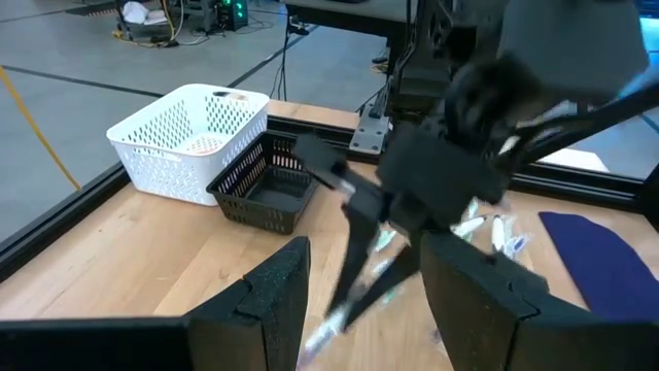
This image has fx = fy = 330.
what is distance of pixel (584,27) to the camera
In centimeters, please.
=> 14 centimeters
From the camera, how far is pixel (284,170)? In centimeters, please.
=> 50 centimeters
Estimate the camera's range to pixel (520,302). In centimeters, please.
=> 6 centimeters
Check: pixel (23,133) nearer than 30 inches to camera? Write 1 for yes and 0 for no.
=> 0
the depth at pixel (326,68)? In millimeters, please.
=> 3236 millimeters
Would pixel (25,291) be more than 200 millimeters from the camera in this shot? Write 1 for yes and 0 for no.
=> 1
